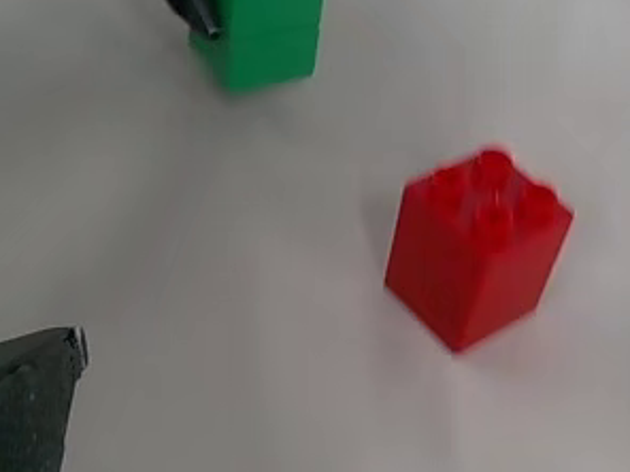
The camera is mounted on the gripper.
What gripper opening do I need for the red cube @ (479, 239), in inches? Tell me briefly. To grasp the red cube @ (479, 239), the gripper must open about 1.8 inches.
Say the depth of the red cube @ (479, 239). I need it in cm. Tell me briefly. In camera coordinates, the red cube @ (479, 239) has a depth of 19.9 centimetres.
